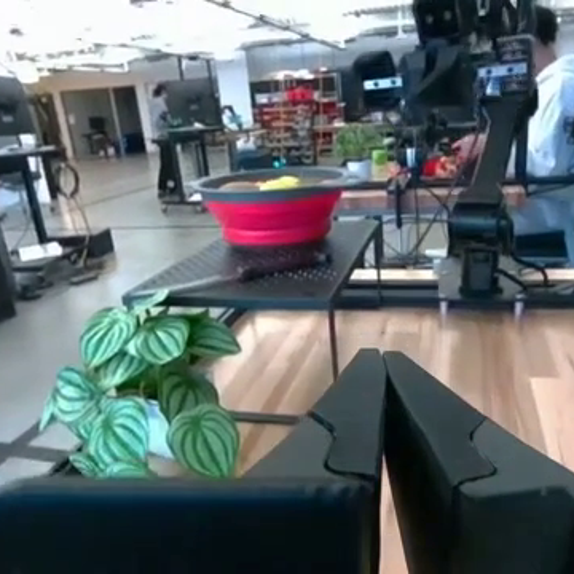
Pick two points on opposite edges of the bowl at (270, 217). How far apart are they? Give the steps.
True span ≈ 15.2 cm
Edge pixels: (211, 212), (336, 203)
Span in pixels = √((336 - 211)² + (212 - 203)²) = 125 px
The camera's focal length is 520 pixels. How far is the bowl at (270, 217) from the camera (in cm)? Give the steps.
Depth = focal length × true span / span in pixels = 520 × 15.2 / 125 = 63.2 cm
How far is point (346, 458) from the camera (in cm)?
6.3
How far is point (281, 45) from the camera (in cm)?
549.8
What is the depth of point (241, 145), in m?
5.620
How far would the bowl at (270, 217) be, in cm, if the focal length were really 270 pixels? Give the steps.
Depth = focal length × true span / span in pixels = 270 × 15.2 / 125 = 32.8 cm
